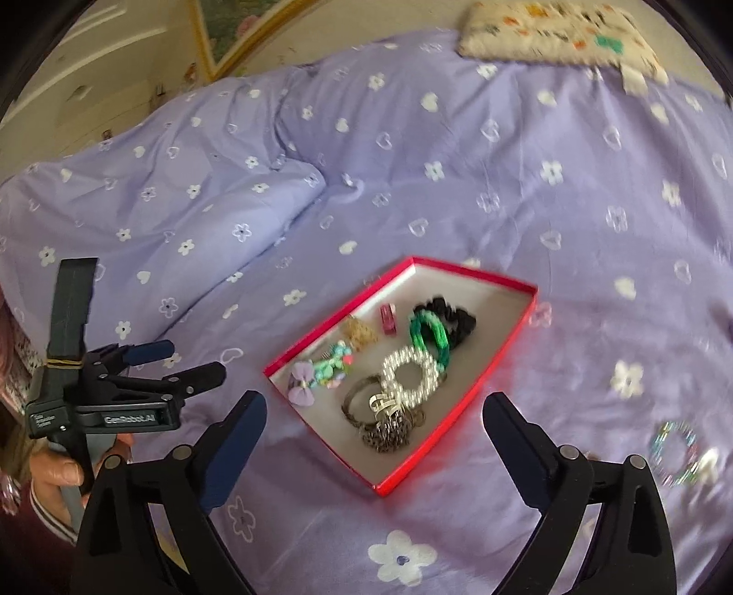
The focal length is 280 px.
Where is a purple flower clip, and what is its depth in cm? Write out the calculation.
Pixel: (301, 381)
Endpoints: (301, 361), (301, 406)
Apparent size = 406 - 361 = 45 px
True size ~ 4.9 cm
Depth = focal length * true size / apparent size = 280 * 4.9 / 45 = 30.5 cm
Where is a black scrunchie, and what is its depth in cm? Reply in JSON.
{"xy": [456, 316], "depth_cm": 31.3}
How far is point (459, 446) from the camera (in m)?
0.206
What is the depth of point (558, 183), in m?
0.374
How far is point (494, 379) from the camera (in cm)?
25.1
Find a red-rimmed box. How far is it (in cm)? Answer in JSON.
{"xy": [500, 302], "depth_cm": 32.9}
